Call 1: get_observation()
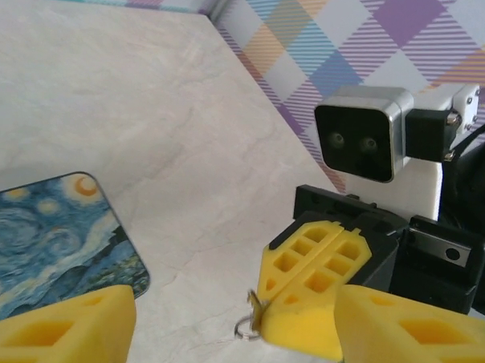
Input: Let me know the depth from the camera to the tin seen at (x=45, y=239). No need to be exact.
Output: 244 millimetres
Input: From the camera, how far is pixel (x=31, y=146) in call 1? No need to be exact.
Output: 350 millimetres
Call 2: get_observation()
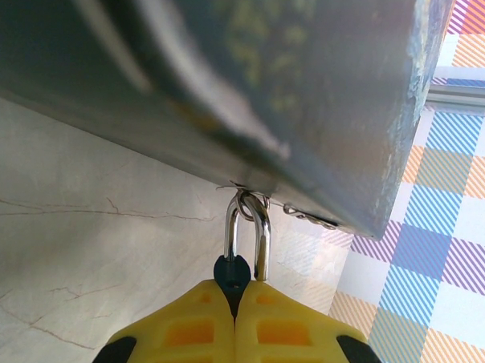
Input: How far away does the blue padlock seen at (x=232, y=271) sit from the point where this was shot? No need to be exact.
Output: 94 millimetres
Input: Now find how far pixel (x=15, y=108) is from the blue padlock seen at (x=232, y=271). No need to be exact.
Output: 70 millimetres
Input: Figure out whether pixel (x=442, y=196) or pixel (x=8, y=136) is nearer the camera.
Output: Pixel (x=8, y=136)
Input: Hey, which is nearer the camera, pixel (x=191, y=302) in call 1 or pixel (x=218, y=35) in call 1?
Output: Pixel (x=191, y=302) in call 1
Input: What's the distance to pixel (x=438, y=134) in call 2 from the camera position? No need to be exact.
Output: 693 millimetres
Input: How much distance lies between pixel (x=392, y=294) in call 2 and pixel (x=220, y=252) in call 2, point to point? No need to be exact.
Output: 575 millimetres
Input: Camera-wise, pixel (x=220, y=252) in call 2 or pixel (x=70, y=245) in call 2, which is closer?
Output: Pixel (x=70, y=245) in call 2
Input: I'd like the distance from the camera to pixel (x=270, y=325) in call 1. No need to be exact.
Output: 128 millimetres
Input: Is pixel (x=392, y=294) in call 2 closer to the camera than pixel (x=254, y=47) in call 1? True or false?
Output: True
